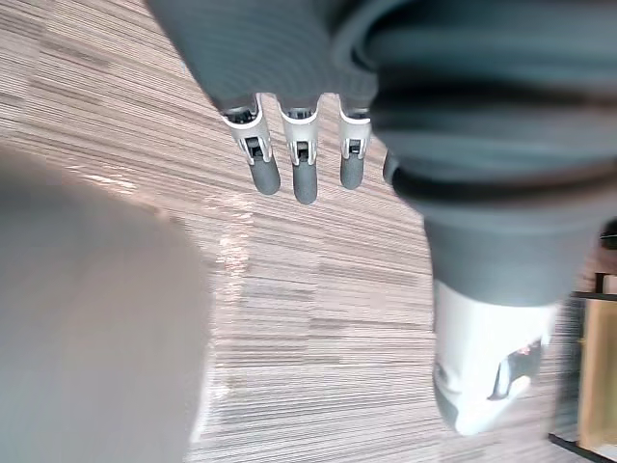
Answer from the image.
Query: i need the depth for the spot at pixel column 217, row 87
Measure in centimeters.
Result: 8.2
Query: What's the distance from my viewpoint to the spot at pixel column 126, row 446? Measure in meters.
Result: 0.130
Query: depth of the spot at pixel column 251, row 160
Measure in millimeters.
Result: 149
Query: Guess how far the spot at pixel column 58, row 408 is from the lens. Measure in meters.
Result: 0.113
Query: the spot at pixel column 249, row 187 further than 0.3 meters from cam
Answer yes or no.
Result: Yes.
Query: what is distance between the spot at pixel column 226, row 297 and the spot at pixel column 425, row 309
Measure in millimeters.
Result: 551
